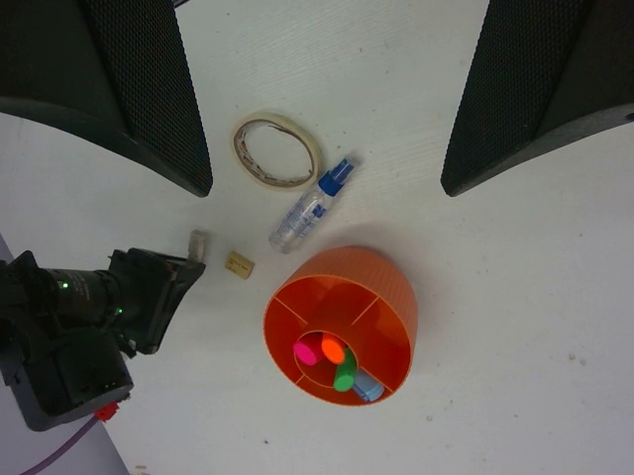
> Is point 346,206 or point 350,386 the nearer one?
point 350,386
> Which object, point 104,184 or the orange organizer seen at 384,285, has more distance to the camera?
point 104,184
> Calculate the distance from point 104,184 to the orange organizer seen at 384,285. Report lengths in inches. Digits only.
16.0
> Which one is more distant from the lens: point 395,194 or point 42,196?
point 42,196
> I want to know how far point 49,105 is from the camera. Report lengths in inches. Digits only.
2.5
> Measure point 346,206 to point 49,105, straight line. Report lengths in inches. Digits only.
14.2
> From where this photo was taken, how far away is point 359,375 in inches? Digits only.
14.7
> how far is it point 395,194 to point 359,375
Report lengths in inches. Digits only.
7.2
